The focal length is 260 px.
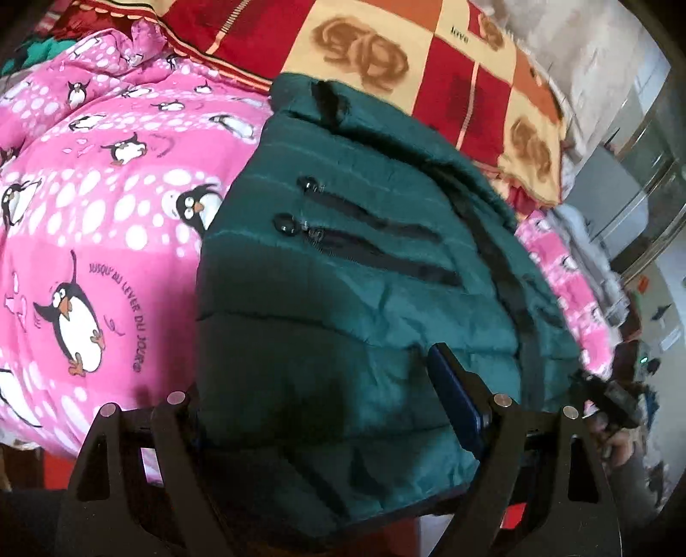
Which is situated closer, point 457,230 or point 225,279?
point 225,279

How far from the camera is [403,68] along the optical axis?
1.292 ft

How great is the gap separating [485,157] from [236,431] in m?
0.69

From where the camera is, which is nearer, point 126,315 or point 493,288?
point 126,315

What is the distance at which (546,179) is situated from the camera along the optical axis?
0.54 metres

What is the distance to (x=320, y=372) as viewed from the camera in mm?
94

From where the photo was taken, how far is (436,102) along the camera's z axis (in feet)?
1.45

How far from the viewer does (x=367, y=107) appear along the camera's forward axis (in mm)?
235

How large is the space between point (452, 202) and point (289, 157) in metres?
0.18

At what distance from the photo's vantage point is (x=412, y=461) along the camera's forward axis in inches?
3.52

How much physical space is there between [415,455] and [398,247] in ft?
0.39

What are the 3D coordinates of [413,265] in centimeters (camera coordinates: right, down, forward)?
(4.5, -0.9, 15.5)

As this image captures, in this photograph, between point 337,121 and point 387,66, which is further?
point 387,66

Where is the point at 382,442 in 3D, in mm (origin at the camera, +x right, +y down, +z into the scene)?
(17, 66, 92)

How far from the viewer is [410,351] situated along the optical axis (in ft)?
0.40

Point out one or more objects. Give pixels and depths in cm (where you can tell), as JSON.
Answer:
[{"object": "pink penguin-print duvet", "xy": [107, 223]}, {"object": "dark green quilted puffer jacket", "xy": [365, 266], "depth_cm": 13.6}]

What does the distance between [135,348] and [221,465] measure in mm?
66

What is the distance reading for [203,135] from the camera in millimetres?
175
